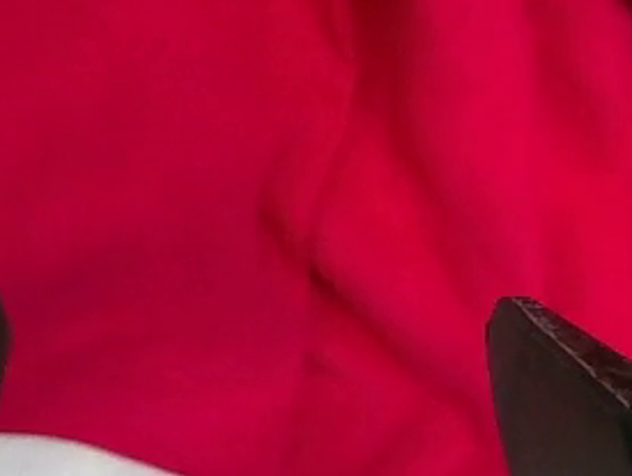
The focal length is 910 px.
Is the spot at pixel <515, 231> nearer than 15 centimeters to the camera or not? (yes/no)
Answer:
no
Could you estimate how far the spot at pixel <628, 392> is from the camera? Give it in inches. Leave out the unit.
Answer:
4.0
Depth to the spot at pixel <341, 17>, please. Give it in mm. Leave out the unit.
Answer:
196
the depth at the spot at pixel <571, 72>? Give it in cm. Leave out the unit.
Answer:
20.4
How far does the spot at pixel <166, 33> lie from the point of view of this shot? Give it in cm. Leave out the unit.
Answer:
19.6
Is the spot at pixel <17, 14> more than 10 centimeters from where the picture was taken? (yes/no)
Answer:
yes
